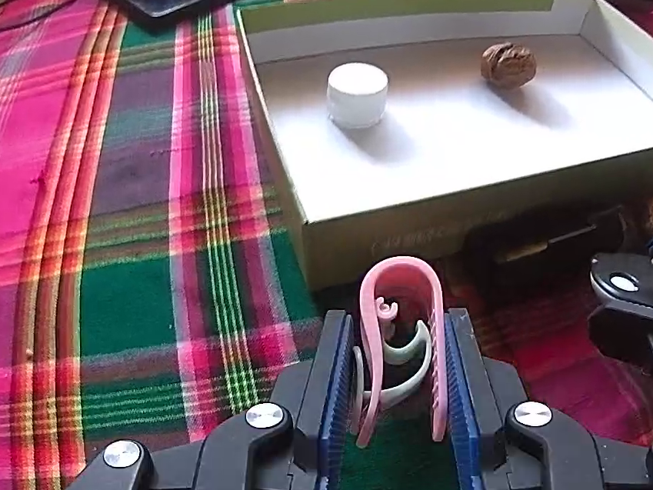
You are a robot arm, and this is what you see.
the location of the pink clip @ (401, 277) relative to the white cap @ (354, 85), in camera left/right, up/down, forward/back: 0.8 in to the right, 2.8 in down and 3.1 in back
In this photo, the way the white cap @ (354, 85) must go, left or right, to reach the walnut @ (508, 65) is right.
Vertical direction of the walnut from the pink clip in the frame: up
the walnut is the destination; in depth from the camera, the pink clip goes farther
